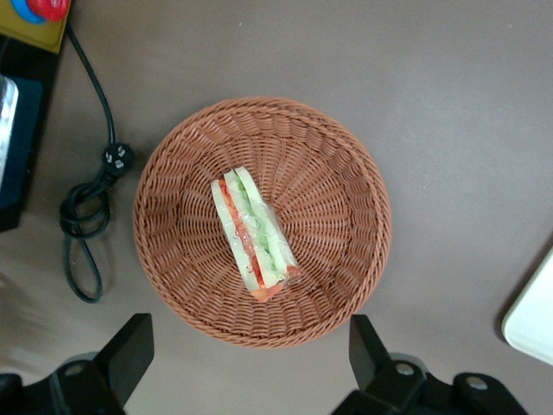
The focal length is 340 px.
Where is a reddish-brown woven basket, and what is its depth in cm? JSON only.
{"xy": [328, 173], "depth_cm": 40.0}
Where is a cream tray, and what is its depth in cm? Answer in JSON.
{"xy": [536, 321], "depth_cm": 43.7}
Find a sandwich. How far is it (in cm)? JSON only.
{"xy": [252, 243], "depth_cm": 33.5}
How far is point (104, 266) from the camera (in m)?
0.457
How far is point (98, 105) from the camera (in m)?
0.411
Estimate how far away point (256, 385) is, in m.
0.486
